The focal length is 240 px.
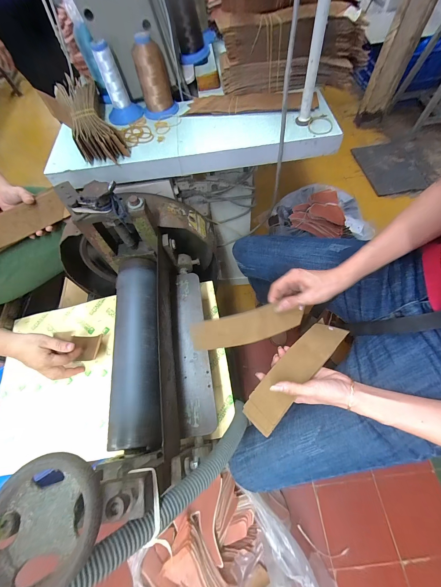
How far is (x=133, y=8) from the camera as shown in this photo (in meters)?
0.464

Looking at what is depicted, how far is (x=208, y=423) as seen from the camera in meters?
0.378

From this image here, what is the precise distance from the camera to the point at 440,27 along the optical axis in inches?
48.28

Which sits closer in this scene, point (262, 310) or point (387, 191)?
point (262, 310)

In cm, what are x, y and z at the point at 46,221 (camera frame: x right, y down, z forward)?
(-38.1, -15.7, 52.6)

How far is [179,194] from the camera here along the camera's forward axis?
53.9 cm

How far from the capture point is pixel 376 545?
0.719m

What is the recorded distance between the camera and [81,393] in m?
0.511

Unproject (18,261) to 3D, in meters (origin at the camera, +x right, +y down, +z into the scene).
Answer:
(-0.463, -0.074, 0.552)

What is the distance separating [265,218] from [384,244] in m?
0.779

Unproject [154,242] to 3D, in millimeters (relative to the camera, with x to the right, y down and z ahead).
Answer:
(-120, -93, 437)

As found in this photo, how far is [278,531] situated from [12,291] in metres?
0.903

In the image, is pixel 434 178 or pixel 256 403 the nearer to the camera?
pixel 256 403

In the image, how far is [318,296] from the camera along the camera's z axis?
40.2 centimetres

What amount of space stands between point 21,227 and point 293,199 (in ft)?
3.242

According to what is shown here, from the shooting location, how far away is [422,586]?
2.192 feet

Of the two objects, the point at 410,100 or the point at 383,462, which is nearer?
the point at 383,462

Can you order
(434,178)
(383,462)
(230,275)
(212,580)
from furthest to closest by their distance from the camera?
(434,178), (230,275), (212,580), (383,462)

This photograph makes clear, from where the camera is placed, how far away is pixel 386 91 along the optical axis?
141.9 cm

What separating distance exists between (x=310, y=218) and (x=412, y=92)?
1.380 meters

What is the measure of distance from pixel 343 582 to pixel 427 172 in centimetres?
181.0

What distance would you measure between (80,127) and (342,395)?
0.608m

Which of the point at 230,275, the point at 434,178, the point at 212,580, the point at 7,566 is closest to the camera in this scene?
the point at 7,566
